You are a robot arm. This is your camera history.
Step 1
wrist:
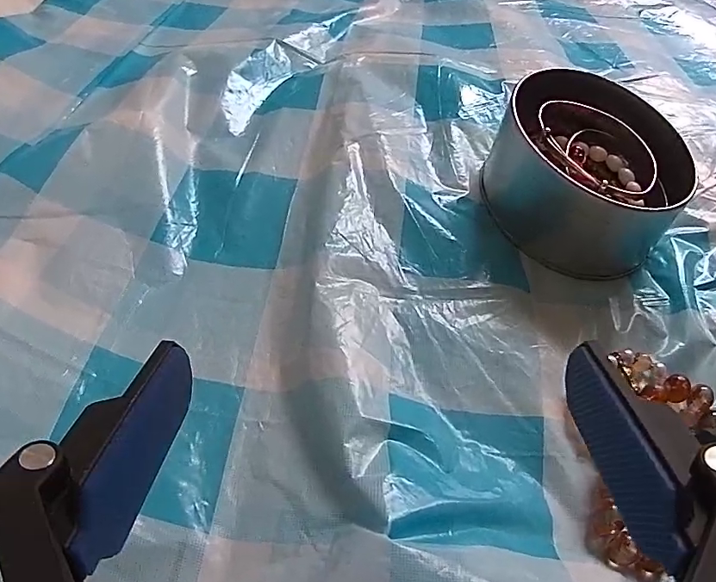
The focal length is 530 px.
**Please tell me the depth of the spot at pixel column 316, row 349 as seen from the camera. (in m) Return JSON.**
{"result_m": 0.182}

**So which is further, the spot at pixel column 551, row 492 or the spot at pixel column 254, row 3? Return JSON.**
{"result": "spot at pixel column 254, row 3"}

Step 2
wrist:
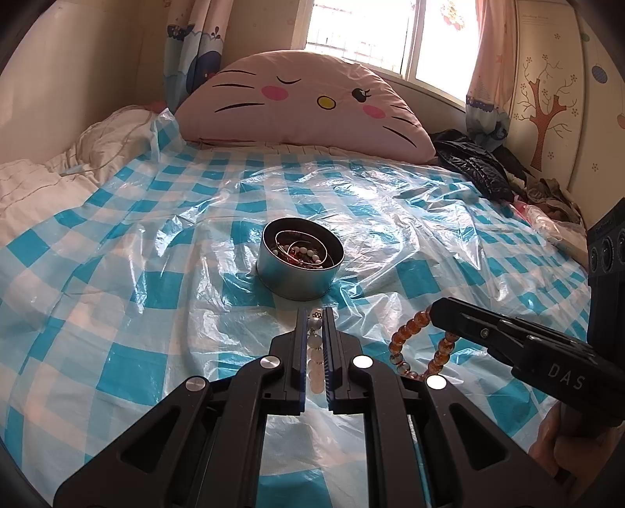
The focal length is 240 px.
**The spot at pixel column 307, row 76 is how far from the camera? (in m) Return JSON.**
{"result_m": 0.738}

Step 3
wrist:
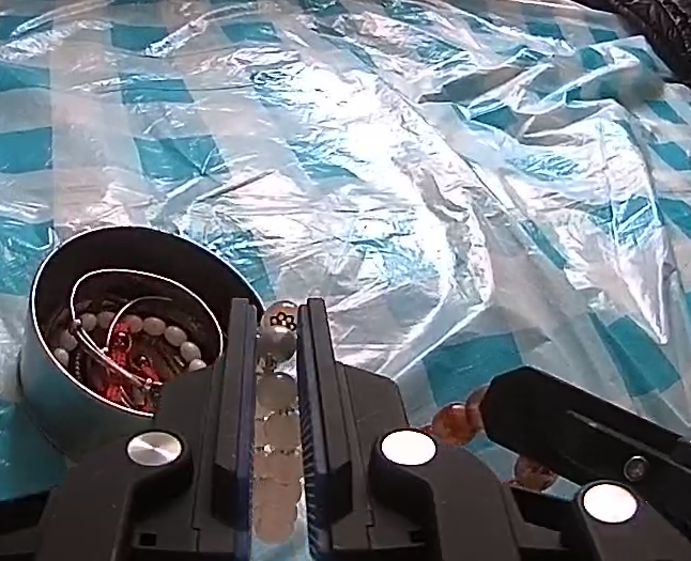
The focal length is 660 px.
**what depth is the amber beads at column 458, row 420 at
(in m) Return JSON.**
{"result_m": 0.164}

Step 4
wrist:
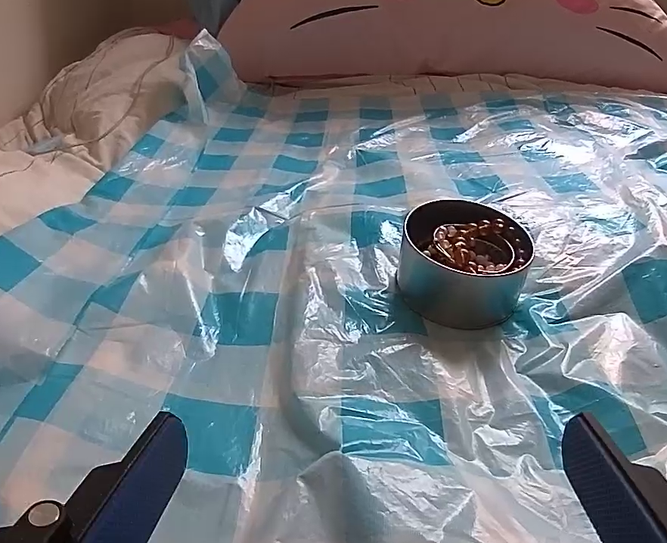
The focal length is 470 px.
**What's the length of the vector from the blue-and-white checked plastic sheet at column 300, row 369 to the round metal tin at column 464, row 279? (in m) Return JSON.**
{"result_m": 0.120}

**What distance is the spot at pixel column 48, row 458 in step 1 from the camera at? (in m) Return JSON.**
{"result_m": 0.074}

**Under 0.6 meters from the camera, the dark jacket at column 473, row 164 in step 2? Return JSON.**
{"result": false}

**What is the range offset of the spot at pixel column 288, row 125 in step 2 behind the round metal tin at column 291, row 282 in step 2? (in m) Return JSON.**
{"result_m": 0.544}

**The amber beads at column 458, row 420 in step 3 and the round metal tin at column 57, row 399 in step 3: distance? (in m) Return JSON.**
{"result_m": 0.143}

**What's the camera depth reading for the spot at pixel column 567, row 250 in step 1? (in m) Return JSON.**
{"result_m": 0.218}

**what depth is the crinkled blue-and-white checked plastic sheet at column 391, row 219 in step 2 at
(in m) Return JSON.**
{"result_m": 0.442}

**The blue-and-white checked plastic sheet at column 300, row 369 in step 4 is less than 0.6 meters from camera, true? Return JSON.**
{"result": true}

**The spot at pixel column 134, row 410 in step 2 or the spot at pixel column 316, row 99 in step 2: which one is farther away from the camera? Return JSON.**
{"result": "spot at pixel column 316, row 99 in step 2"}

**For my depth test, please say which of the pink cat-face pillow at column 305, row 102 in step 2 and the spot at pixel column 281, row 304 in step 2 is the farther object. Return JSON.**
{"result": "pink cat-face pillow at column 305, row 102 in step 2"}

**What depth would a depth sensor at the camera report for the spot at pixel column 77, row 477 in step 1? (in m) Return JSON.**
{"result_m": 0.073}

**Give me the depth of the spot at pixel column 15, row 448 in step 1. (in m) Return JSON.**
{"result_m": 0.135}

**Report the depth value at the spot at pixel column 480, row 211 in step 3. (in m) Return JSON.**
{"result_m": 0.419}

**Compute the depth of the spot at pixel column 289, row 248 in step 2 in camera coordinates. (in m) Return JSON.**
{"result_m": 0.288}

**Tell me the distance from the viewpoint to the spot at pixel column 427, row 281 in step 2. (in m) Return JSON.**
{"result_m": 0.301}

